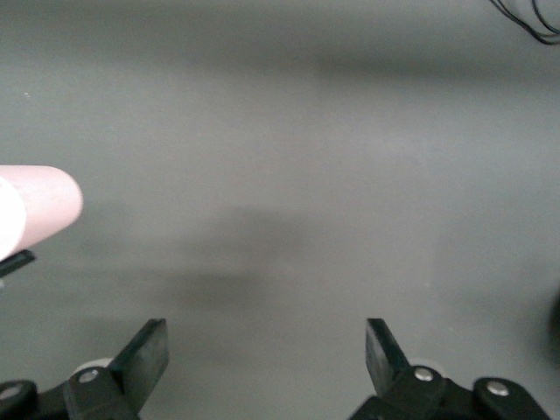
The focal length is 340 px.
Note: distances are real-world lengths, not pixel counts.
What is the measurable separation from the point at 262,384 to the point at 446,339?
1.011 ft

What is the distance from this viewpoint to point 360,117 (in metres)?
0.497

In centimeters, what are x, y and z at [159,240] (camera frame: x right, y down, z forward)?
(-19.3, 4.5, 53.4)

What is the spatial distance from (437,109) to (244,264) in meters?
0.371

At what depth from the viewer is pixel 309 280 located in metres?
0.534

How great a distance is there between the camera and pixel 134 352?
0.404 feet

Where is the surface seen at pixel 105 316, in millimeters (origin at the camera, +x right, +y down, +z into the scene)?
(-292, 173, 555)

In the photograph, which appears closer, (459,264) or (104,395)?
(104,395)

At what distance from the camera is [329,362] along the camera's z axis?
551 mm

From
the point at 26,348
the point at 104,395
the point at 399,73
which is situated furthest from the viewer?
the point at 26,348

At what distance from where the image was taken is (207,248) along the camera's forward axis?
1.748 ft

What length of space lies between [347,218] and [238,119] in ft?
0.728

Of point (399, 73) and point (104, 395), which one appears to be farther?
point (399, 73)

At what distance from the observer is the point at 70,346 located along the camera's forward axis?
565 mm

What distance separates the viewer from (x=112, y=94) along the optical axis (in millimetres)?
506

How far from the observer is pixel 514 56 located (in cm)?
47.7

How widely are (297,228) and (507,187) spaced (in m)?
0.319
